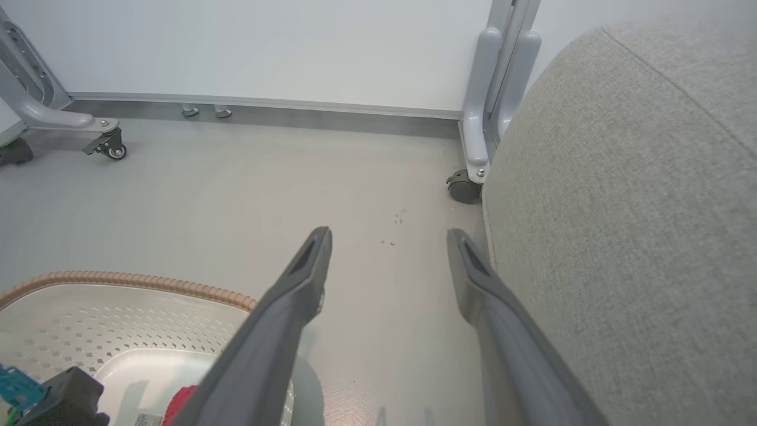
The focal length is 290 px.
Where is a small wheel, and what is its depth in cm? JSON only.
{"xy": [463, 190], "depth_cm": 51.5}
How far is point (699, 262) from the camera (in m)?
0.11
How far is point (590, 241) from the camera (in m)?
0.17
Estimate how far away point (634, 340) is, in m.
0.13
